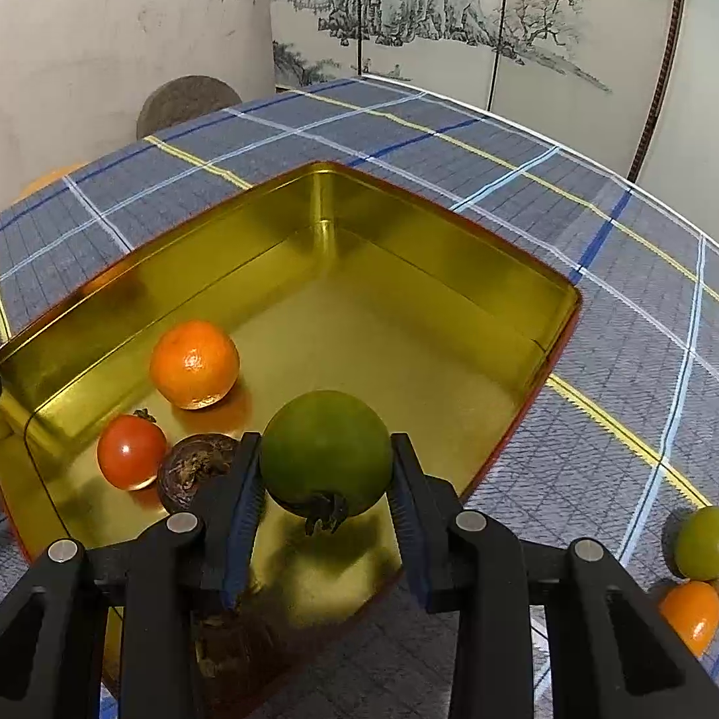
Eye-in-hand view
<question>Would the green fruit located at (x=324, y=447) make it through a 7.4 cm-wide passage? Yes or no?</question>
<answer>Yes.</answer>
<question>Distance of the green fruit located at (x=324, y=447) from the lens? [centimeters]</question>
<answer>Around 10 cm.</answer>
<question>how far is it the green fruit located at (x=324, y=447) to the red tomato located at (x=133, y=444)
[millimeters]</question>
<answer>Around 84 mm.</answer>
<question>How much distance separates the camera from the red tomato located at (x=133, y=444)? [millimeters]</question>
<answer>Around 141 mm.</answer>
